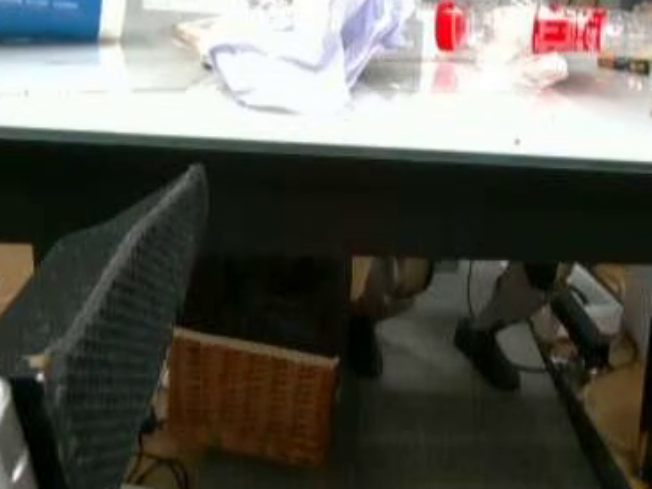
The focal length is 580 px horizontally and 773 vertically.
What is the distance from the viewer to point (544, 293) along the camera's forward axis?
1158mm

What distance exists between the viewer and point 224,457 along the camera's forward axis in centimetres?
113.9

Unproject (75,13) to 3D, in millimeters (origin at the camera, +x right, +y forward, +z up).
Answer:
(-165, 394, 116)

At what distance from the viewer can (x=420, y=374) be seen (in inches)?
53.01

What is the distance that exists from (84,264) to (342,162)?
0.18 meters

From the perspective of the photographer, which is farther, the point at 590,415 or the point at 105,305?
the point at 590,415

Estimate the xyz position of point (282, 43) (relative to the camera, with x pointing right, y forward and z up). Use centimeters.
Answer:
(-2.4, 32.8, 8.7)

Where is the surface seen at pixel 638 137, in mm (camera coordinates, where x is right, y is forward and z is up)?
(168, 288, 43)

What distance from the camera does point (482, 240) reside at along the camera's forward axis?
27.8 cm

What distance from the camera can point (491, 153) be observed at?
0.26 m

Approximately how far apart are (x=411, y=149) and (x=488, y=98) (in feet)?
0.36

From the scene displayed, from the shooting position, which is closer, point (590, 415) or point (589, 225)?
point (589, 225)

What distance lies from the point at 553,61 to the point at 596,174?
149 mm

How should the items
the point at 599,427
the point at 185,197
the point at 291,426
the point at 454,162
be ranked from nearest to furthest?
the point at 185,197 < the point at 454,162 < the point at 291,426 < the point at 599,427

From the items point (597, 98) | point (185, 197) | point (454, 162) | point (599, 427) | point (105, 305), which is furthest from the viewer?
point (599, 427)

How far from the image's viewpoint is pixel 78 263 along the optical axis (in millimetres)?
93

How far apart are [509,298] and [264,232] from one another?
105.6 centimetres

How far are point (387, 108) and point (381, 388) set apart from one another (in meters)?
1.04

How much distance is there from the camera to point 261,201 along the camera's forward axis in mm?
271

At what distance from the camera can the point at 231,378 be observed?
107.8 cm

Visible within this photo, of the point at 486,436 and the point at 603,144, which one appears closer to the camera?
the point at 603,144

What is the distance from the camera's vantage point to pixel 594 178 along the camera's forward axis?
0.856 feet

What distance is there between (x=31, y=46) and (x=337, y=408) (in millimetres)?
965
